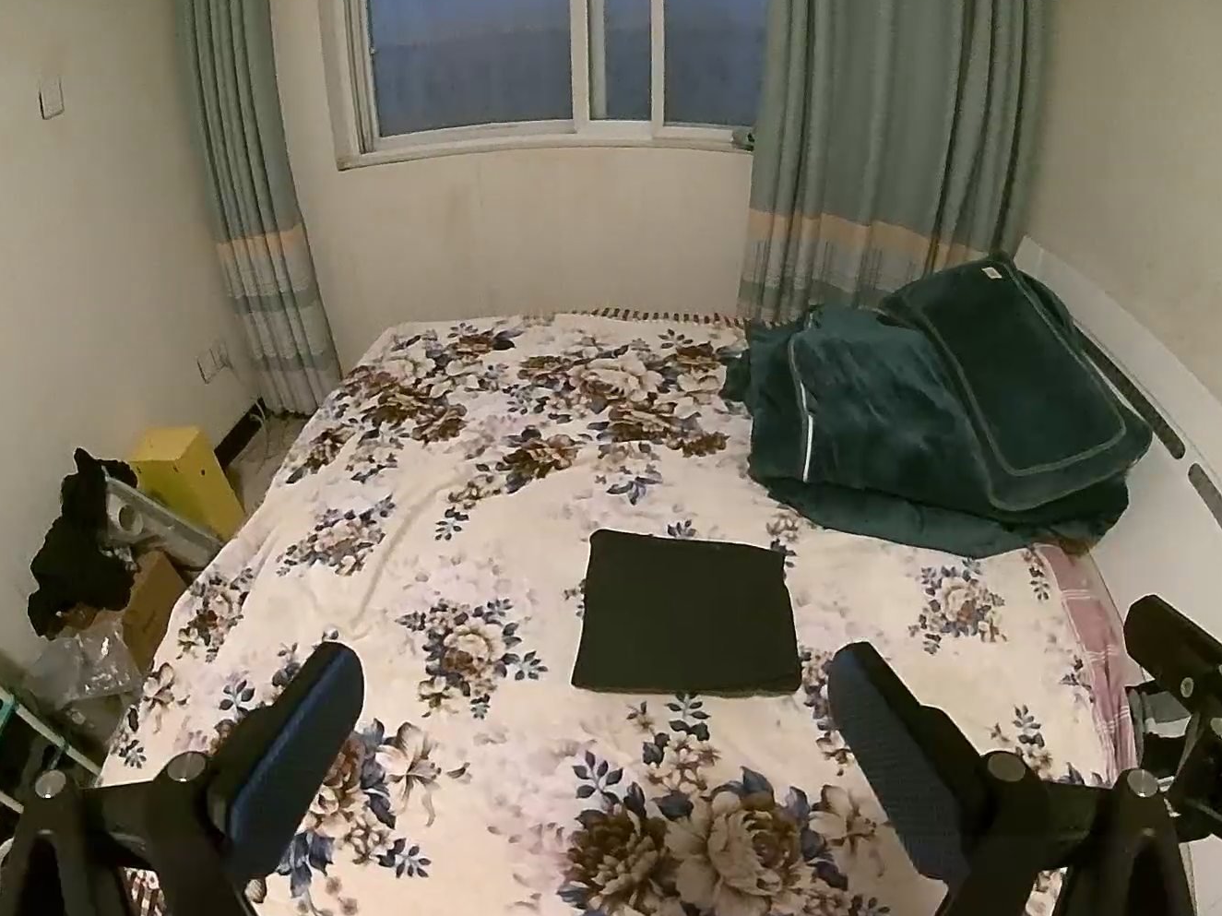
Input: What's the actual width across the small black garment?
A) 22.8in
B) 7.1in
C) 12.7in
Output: C
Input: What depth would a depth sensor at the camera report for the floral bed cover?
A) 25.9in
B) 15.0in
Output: A
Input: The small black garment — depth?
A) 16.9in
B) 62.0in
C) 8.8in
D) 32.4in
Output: D
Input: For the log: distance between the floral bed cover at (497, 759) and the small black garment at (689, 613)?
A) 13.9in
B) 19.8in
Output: A
